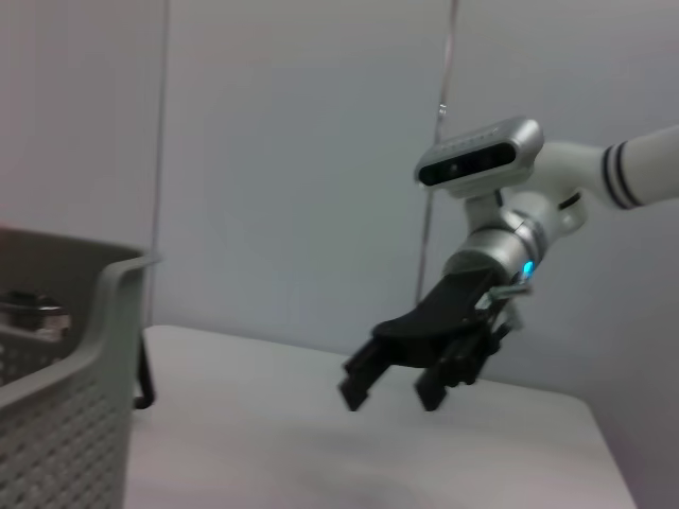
> What depth does the camera see the spot at x=317, y=493 at?
a. 186.6 cm
b. 96.6 cm
c. 360.4 cm
d. 50.0 cm
d
> hey which is further back, the spot at x=526, y=38 or the spot at x=293, y=463
a. the spot at x=526, y=38
b. the spot at x=293, y=463
a
> How much deeper does the spot at x=673, y=122 sit in the image than the spot at x=257, y=492?
a. 27.5 cm
b. 60.5 cm
a
> Distance of the spot at x=520, y=404 from the lens?
a. 41.2 cm
b. 140.0 cm
c. 76.0 cm
c
> the camera and the spot at x=557, y=280 less than 110 cm apart?
a. Yes
b. No
a
> I'd like to know the distance between the spot at x=557, y=280 and the spot at x=526, y=38.
a. 64.1 cm
b. 30.1 cm
b
> I'd like to know the distance between the spot at x=317, y=493 and the spot at x=520, y=404.
a. 23.1 cm
b. 78.4 cm
c. 52.2 cm
d. 34.7 cm
d
